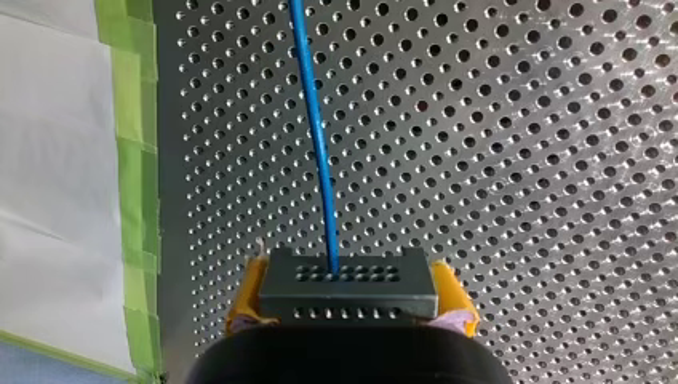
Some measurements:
Is the spot at pixel (80, 282) less than 20 centimeters away from where the picture was taken? (yes/no) No
how much farther is the spot at pixel (304, 157) compared to the spot at pixel (637, 135)
No need to be exact. Approximately 7 centimeters
Given the spot at pixel (71, 103) and the spot at pixel (538, 28), return the one farther from the camera. The spot at pixel (71, 103)
distance the spot at pixel (538, 28) and the spot at pixel (363, 71)
No need to be exact. Approximately 12 centimeters
How much distance separates the camera from the spot at pixel (181, 271)? No need to be exact. Approximately 51 centimeters
